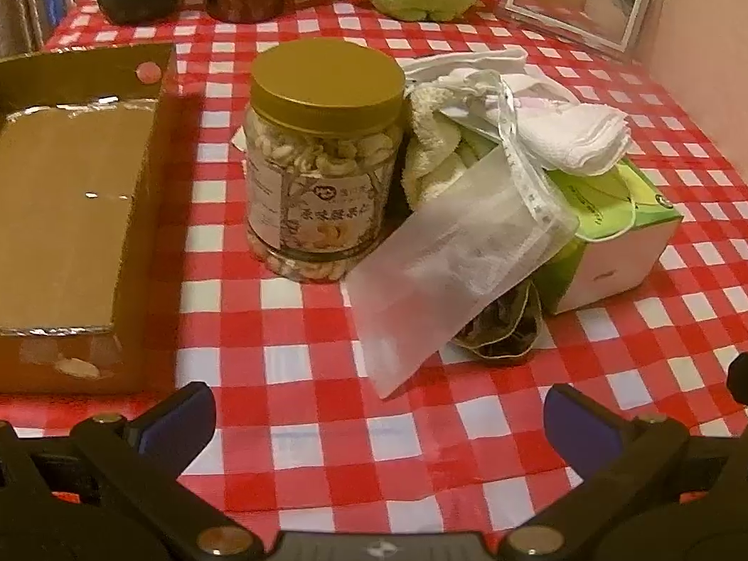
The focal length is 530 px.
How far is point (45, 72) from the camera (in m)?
0.440
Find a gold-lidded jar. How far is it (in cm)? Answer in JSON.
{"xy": [325, 99], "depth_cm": 28.0}
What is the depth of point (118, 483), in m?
0.068
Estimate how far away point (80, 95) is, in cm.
47.1
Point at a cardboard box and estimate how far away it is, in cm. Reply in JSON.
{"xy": [1, 269], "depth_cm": 32.6}
